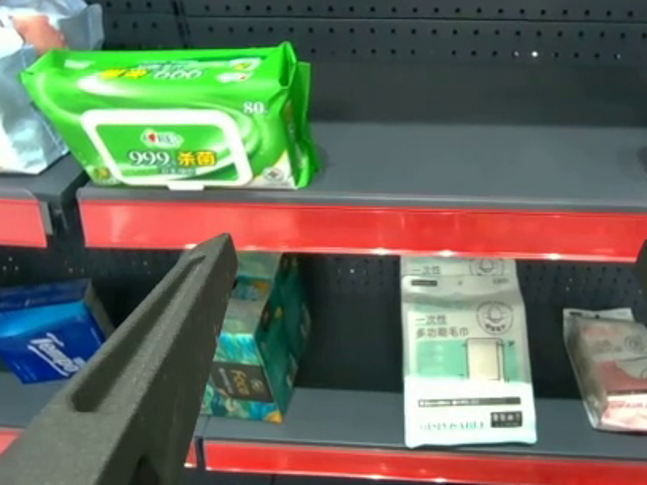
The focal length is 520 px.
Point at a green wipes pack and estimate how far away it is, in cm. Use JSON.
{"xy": [176, 119], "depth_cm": 37.3}
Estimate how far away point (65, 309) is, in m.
0.73
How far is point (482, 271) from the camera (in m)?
0.77
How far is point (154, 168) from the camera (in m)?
0.41
